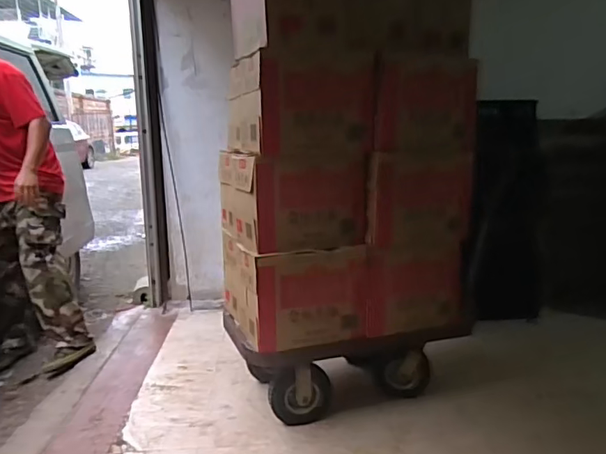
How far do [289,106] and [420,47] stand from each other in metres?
0.502

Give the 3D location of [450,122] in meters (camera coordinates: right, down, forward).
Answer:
(0.485, -0.345, 1.721)

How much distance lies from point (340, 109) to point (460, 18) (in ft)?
1.724

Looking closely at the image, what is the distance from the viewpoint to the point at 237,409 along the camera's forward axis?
6.169ft

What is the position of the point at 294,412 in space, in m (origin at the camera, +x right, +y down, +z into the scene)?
(-0.029, 0.628, 1.768)

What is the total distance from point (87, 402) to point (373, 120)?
4.917ft

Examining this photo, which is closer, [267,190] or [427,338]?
[267,190]

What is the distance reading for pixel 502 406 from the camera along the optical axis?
186.9 cm

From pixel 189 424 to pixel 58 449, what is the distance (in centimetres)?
42.5

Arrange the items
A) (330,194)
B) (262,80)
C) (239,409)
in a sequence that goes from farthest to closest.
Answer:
(239,409) → (330,194) → (262,80)

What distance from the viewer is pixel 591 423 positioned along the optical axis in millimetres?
1733

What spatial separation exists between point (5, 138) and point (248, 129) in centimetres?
132.9

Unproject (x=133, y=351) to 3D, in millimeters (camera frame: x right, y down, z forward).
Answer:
(-807, 592, 2486)

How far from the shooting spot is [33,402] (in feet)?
6.868

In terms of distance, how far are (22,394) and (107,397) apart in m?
0.490

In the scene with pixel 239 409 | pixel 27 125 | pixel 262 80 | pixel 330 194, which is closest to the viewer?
pixel 262 80

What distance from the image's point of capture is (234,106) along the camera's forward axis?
182.0 centimetres

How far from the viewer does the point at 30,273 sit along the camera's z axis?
93.45 inches

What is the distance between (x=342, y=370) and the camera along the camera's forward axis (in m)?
2.133

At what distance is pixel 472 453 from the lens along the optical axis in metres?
1.577

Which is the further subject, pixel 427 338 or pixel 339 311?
pixel 427 338

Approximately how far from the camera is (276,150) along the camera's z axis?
61.18 inches

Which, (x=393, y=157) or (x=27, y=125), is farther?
(x=27, y=125)
